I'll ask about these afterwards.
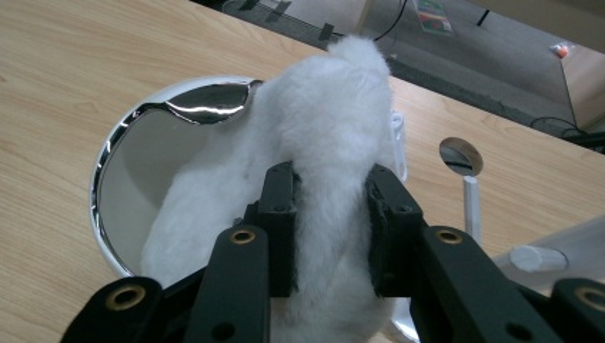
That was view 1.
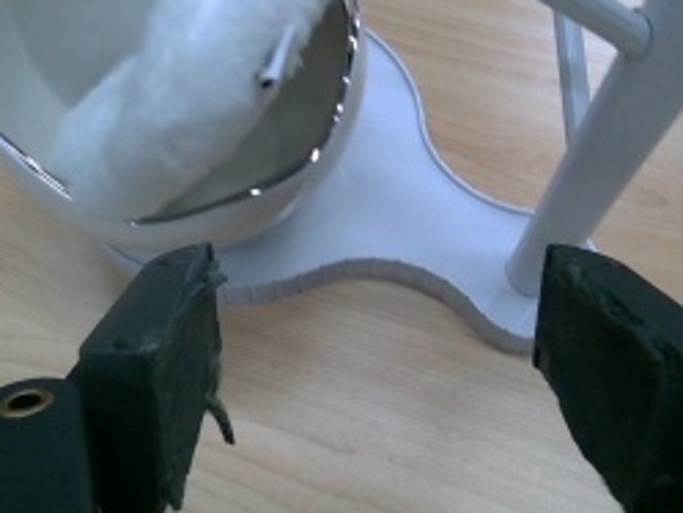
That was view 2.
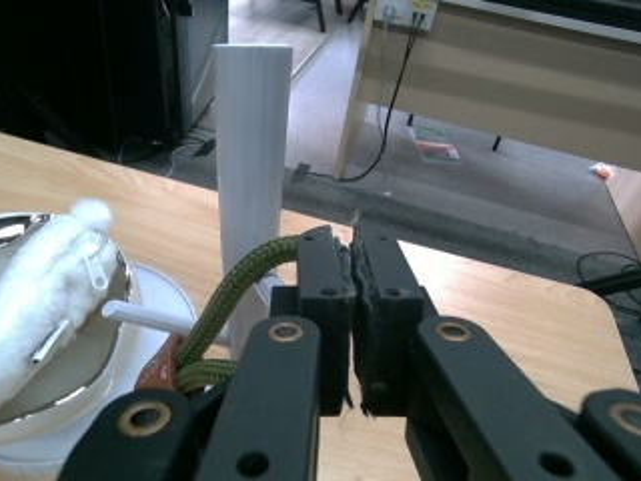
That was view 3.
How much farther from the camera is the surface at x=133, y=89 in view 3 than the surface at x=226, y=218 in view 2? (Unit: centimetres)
119.7cm.
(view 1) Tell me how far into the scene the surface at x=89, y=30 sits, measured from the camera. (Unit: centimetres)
31.9cm.
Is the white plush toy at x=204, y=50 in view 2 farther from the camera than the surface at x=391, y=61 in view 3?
No.
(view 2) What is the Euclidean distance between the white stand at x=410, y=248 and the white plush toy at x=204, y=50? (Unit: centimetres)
13.0cm.
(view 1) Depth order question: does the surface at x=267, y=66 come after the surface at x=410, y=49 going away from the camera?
No.
